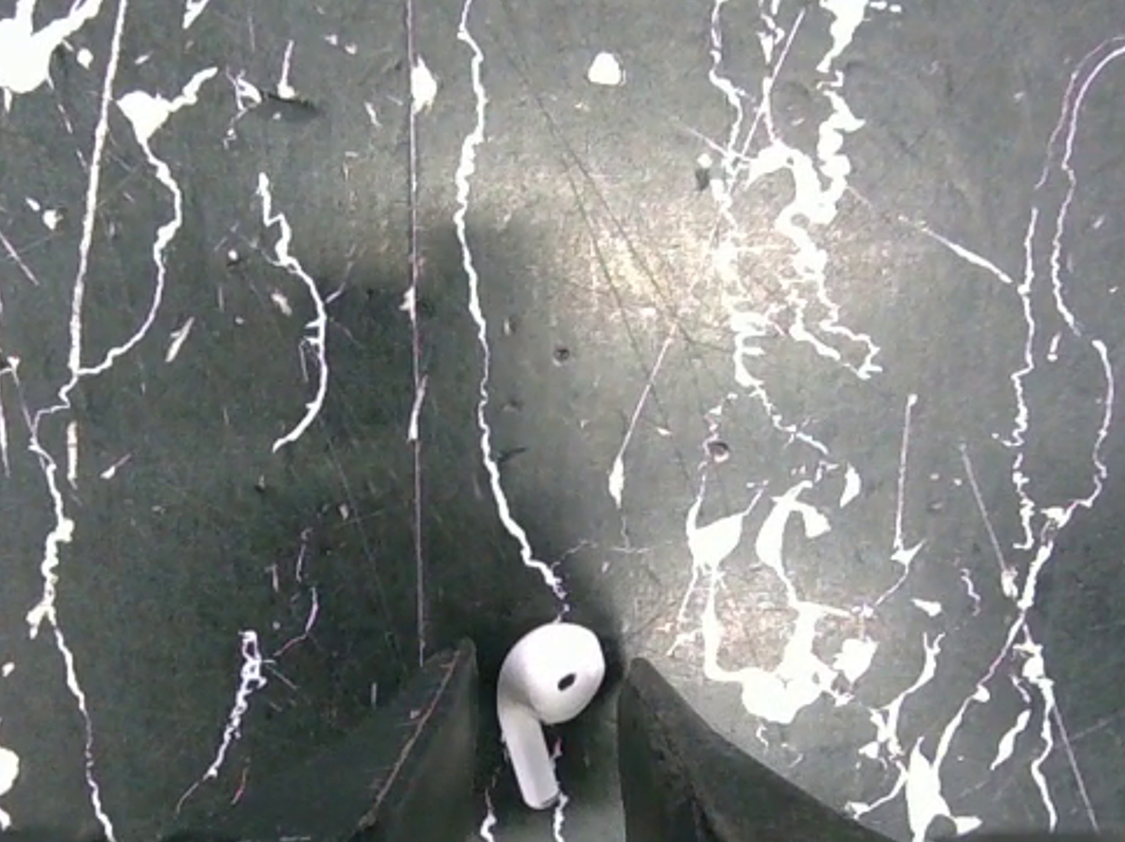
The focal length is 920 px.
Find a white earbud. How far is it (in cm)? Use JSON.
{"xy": [554, 668], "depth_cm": 15.3}
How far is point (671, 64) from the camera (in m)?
0.134
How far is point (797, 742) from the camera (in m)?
0.164
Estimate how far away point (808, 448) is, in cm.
15.1
